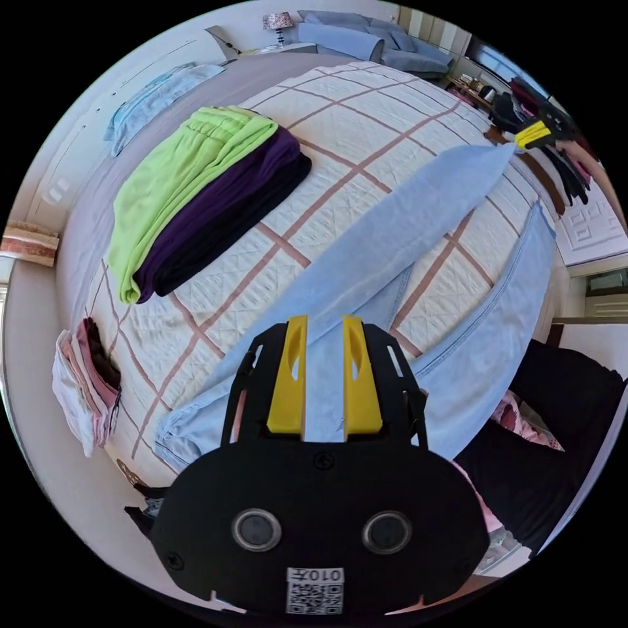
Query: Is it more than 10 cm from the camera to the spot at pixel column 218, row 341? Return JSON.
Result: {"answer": true}
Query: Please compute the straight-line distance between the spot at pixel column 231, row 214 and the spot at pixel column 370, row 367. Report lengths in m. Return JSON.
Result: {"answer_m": 0.274}
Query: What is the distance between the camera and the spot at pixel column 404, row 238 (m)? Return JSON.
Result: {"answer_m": 0.230}
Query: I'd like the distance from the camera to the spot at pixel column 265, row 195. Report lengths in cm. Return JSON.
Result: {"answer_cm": 23.2}
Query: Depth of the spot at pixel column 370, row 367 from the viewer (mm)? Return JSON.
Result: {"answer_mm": 84}
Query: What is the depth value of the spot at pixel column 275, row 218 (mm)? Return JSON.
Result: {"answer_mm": 244}
